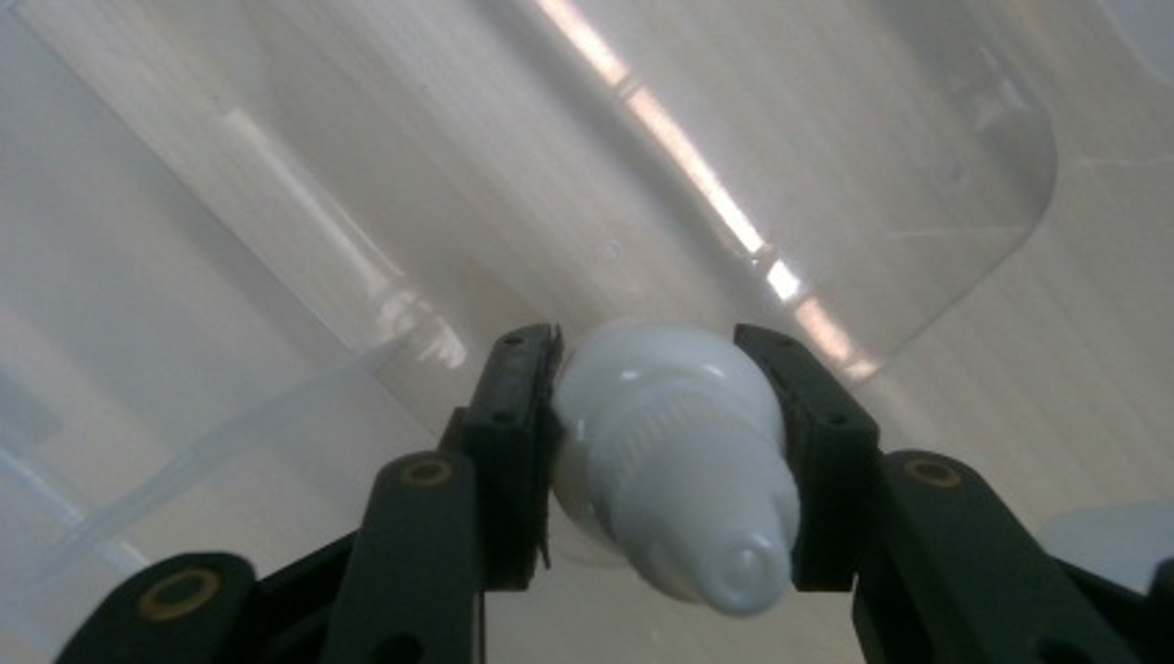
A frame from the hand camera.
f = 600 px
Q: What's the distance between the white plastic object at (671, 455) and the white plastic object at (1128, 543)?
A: ~19.0 centimetres
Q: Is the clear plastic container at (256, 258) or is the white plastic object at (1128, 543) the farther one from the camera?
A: the white plastic object
